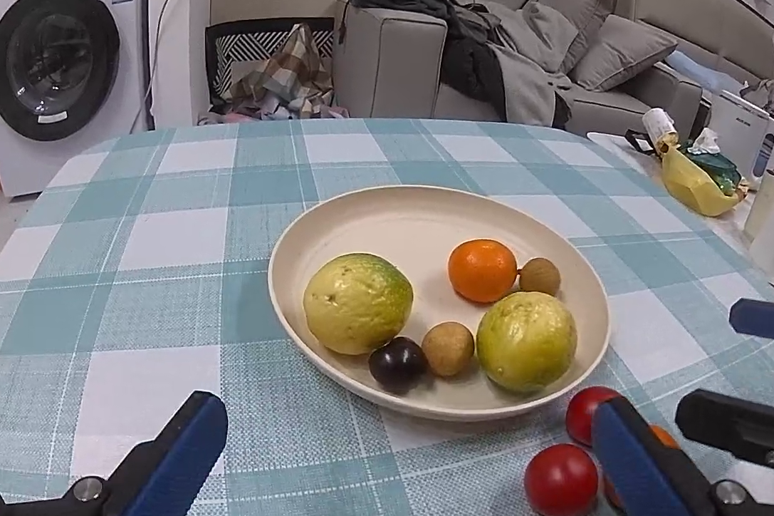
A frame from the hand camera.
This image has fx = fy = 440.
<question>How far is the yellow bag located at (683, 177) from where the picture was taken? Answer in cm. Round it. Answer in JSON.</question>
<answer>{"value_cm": 68}</answer>
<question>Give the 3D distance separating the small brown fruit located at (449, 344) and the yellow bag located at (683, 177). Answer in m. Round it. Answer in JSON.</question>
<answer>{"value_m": 0.71}</answer>
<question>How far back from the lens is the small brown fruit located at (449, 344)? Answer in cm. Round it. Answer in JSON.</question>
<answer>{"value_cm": 20}</answer>
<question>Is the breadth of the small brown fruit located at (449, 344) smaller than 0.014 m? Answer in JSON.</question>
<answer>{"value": false}</answer>
